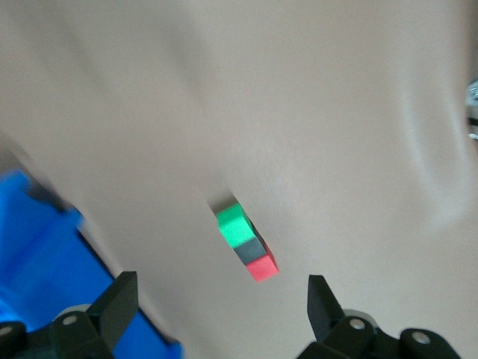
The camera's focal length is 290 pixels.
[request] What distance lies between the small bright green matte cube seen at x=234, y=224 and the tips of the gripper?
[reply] About 7.5 in from the small bright green matte cube seen at x=234, y=224.
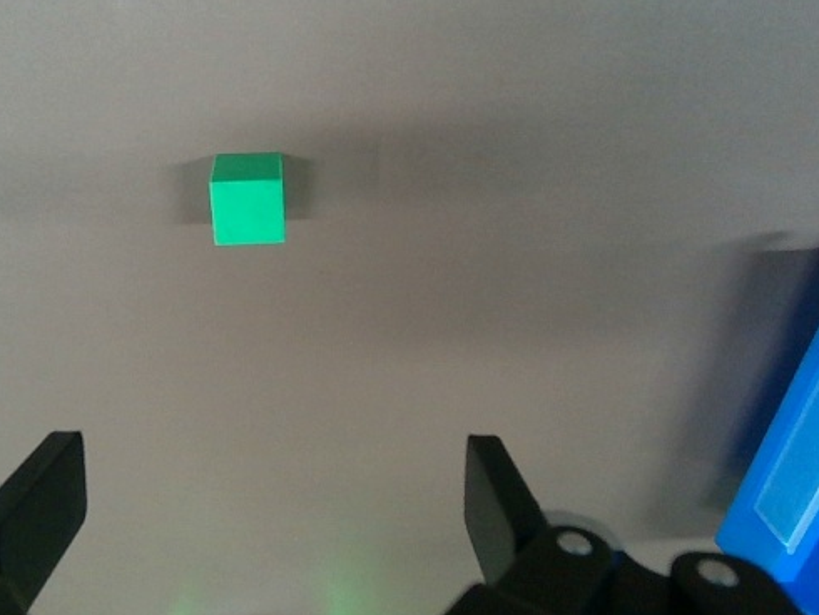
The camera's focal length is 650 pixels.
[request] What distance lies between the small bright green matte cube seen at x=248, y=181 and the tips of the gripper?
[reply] About 6.3 in from the small bright green matte cube seen at x=248, y=181.
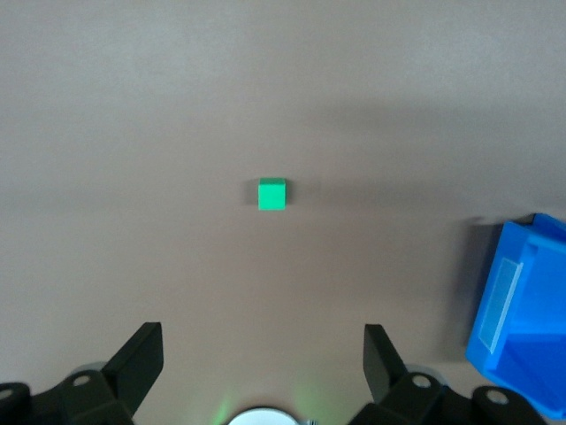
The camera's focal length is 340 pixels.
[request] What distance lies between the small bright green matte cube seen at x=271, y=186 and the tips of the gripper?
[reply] About 11.8 in from the small bright green matte cube seen at x=271, y=186.
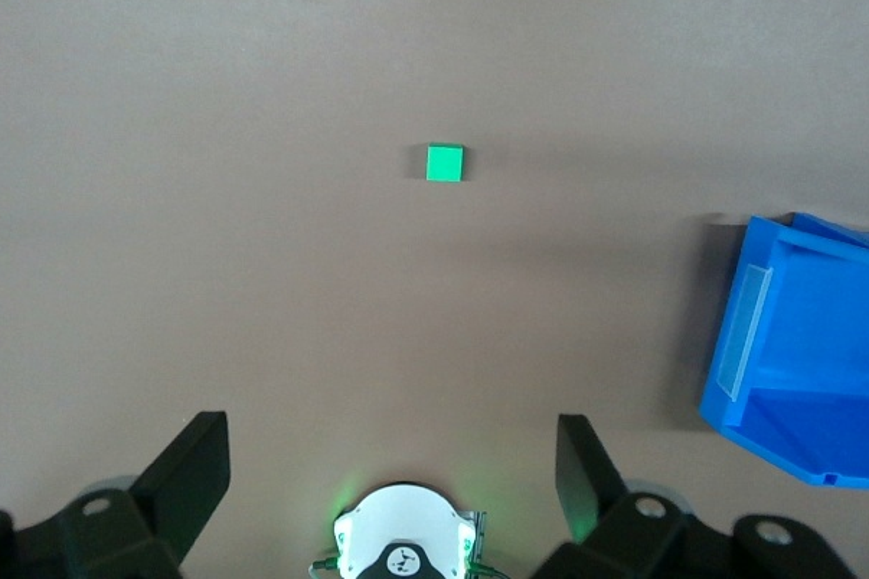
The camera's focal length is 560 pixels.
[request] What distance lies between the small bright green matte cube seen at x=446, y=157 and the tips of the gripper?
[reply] About 16.9 in from the small bright green matte cube seen at x=446, y=157.
